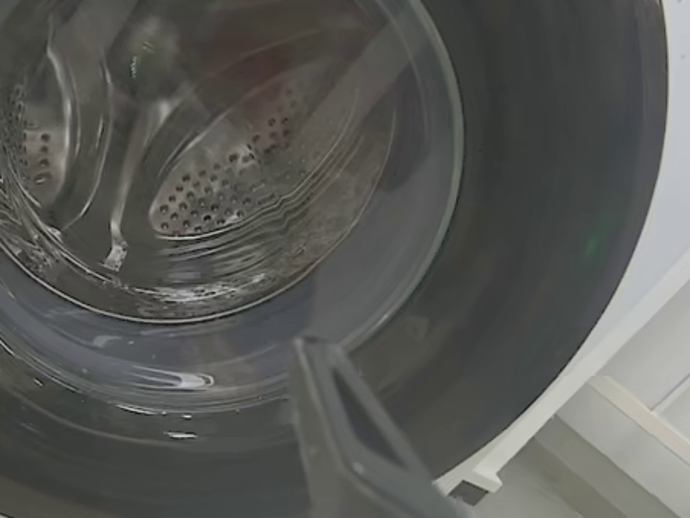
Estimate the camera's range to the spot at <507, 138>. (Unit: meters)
Approximately 0.438 m.
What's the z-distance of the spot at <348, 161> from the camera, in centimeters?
About 49.1 cm from the camera.
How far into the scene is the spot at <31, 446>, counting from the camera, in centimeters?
It's 44.9 cm away.
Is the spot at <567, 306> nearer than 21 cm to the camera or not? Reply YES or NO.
NO
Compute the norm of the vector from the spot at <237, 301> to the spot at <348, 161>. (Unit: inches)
Estimated: 5.0 in.
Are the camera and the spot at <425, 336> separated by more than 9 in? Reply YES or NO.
YES
